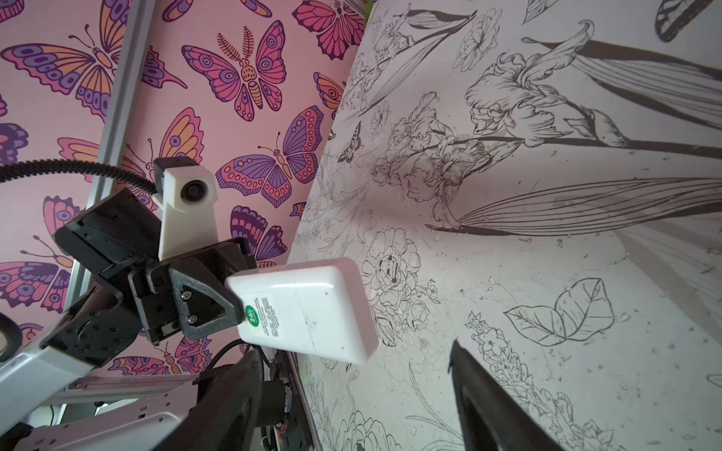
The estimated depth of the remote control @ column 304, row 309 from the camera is 146 millimetres.
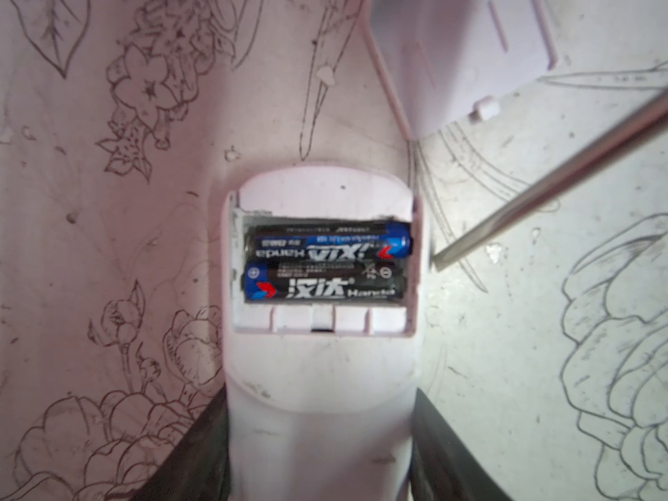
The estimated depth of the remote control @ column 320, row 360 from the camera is 75 millimetres.
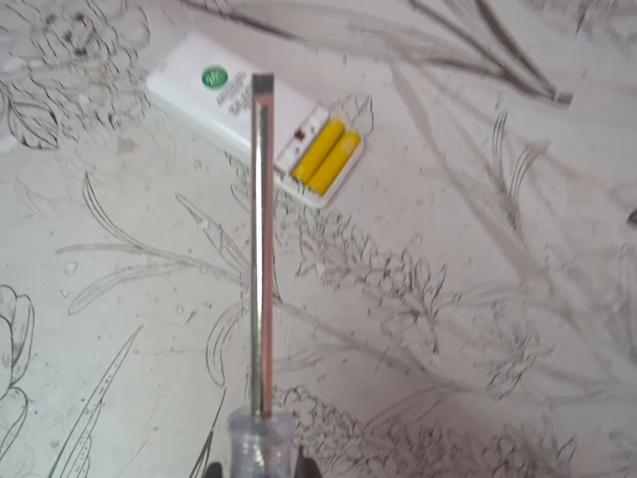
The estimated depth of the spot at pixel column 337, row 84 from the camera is 270 millimetres.
